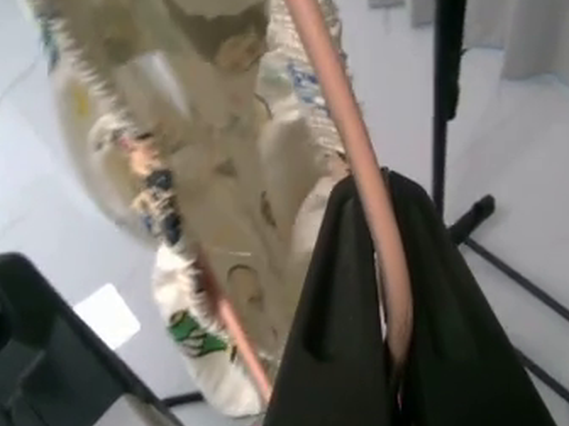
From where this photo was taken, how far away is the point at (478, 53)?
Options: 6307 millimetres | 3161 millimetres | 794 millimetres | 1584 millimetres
1584 millimetres
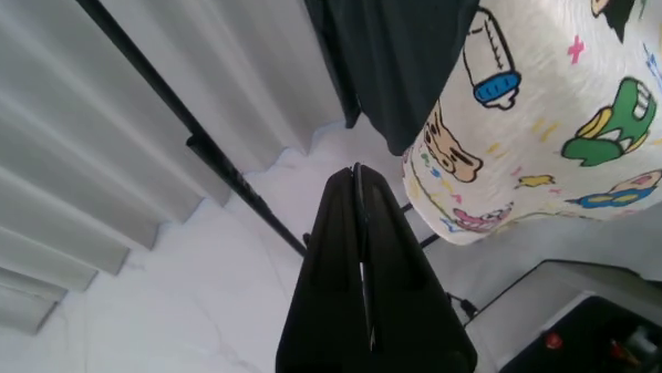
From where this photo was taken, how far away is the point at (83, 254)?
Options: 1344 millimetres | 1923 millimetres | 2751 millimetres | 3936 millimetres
1344 millimetres
